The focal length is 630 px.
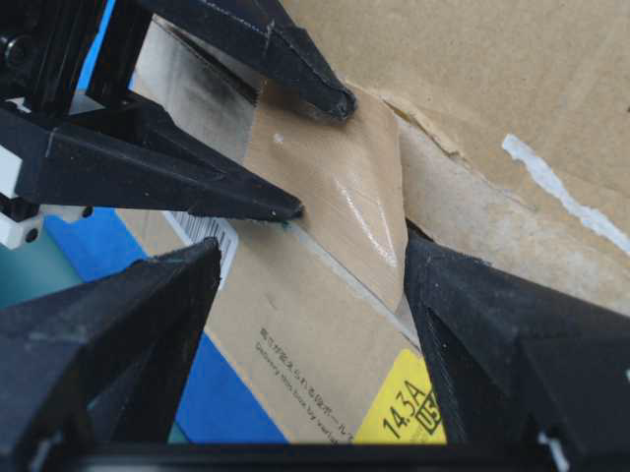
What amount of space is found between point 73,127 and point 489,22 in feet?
0.327

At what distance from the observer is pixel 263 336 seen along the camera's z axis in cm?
21.6

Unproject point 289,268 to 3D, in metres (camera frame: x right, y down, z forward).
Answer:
(-0.004, 0.012, 0.198)

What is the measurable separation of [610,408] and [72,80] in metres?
0.140

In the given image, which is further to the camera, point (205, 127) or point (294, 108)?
point (205, 127)

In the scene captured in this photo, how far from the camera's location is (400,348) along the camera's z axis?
6.71 inches

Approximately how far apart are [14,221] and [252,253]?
74mm

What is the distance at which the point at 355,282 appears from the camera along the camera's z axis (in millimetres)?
178

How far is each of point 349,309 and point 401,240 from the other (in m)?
0.035

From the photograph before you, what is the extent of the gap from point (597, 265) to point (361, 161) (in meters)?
0.064

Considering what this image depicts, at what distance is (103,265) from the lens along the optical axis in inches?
20.96

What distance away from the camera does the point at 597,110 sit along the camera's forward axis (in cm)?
12.4

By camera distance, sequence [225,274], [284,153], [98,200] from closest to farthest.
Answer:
[98,200] → [284,153] → [225,274]

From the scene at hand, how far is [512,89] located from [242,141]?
9.4cm

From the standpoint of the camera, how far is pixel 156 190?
0.156 meters

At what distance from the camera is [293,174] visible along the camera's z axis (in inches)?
7.28

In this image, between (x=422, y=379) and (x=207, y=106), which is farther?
(x=207, y=106)

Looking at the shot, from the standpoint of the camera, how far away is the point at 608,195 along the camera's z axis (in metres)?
0.125

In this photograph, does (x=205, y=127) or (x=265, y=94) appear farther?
(x=205, y=127)

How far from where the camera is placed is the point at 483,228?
146 millimetres

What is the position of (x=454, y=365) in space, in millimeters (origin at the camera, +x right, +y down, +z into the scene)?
(29, 26, 122)

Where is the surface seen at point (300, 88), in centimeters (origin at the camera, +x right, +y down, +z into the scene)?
(-0.1, -3.6, 15.6)

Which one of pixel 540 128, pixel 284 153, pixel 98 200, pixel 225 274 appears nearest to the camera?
pixel 540 128
